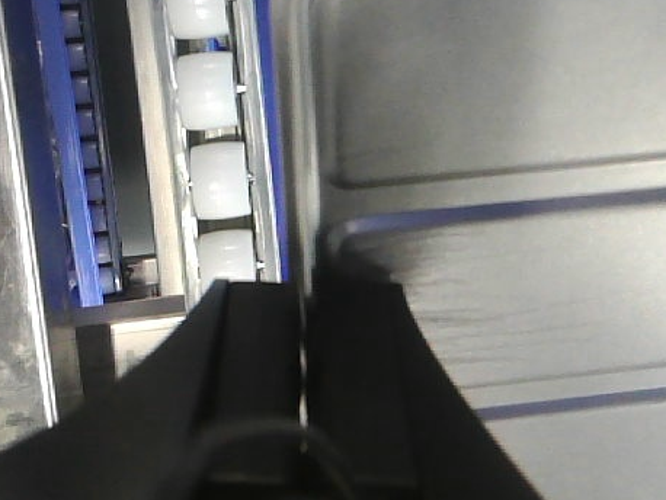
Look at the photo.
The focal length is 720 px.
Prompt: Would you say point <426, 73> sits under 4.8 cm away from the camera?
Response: No.

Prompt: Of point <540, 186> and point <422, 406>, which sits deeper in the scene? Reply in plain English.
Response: The farther one is point <540, 186>.

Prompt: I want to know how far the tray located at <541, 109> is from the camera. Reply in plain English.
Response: Depth: 11.7 cm.

